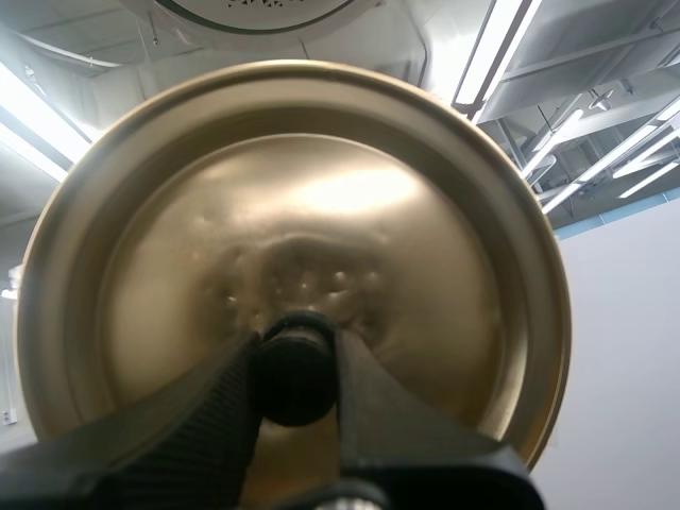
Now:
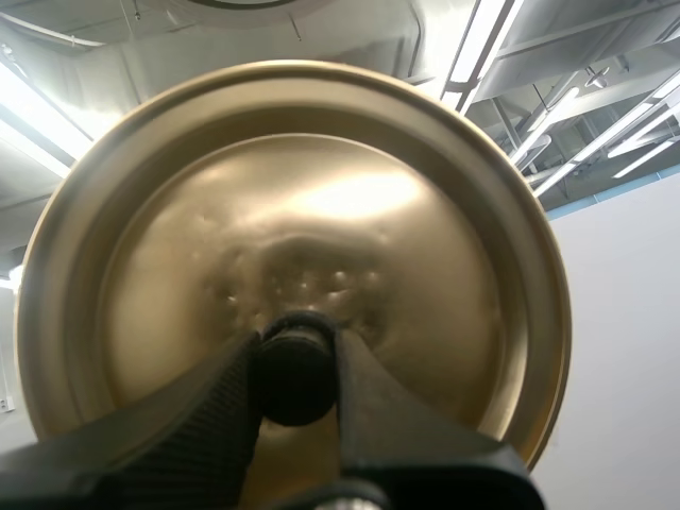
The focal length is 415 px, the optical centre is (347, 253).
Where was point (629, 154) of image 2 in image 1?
[634, 175]
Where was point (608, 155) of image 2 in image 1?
[613, 175]
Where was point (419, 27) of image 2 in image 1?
[425, 50]
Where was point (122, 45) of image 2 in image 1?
[138, 66]
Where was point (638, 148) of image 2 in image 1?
[643, 168]
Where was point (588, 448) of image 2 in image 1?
[591, 470]
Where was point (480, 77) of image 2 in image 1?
[486, 98]
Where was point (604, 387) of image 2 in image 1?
[606, 408]
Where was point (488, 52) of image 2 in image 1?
[493, 74]
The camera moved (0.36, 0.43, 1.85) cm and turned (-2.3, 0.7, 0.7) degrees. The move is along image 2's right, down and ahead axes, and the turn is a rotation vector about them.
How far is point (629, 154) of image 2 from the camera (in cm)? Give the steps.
In image 1: (634, 175)
Lens distortion: small
With the camera's turn undone = (634, 175) rotated by (2.3, -0.7, -0.7) degrees = (628, 155)
Disparity in x = 628 - 629 = -1 px, too small to triangulate
Estimated depth ≈ 556.3 cm
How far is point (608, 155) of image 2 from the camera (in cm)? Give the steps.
In image 1: (613, 175)
Lens distortion: small
With the camera's turn undone = (613, 175) rotated by (2.3, -0.7, -0.7) degrees = (607, 155)
Disparity in x = 607 - 608 = -1 px, too small to triangulate
Estimated depth ≈ 534.5 cm
